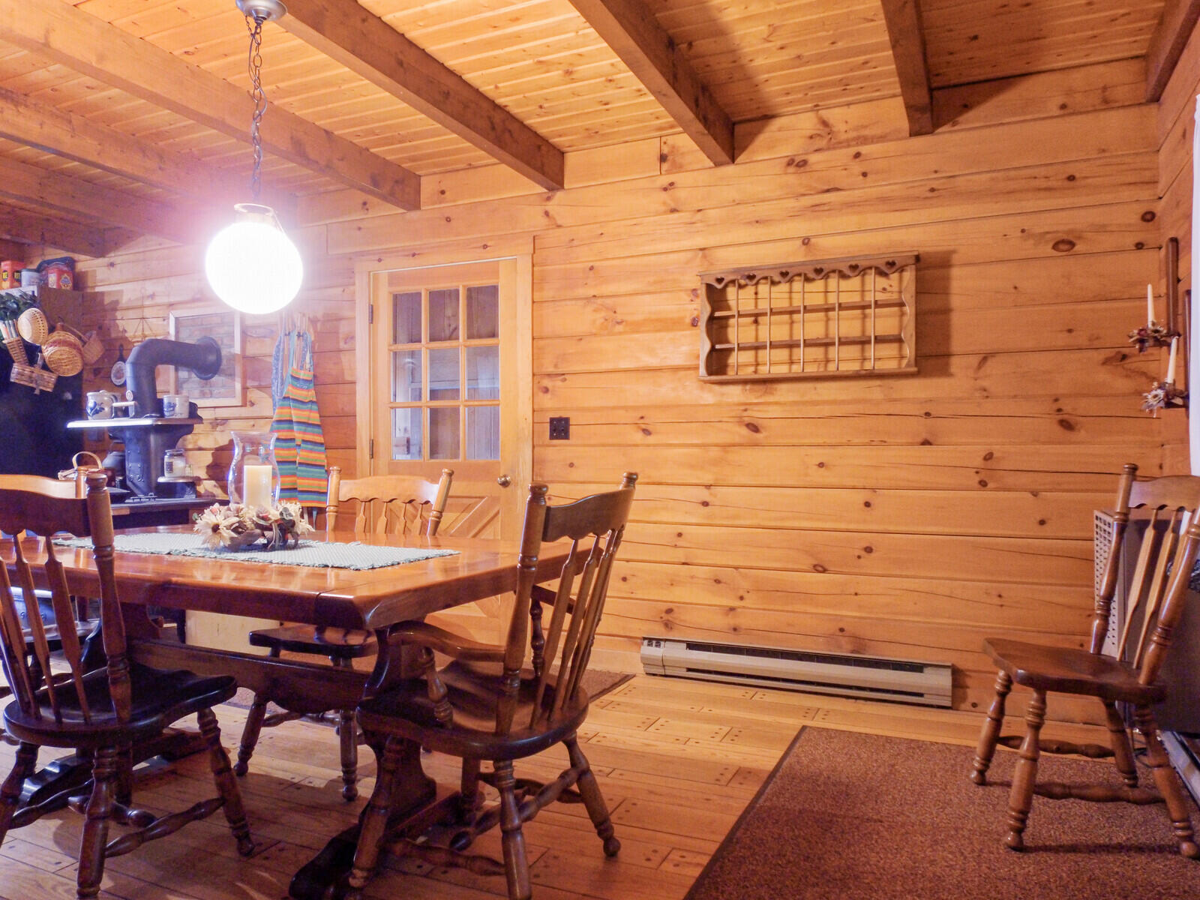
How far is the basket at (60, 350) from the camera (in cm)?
494.1
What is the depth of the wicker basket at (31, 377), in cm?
482.5
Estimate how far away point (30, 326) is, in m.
4.739
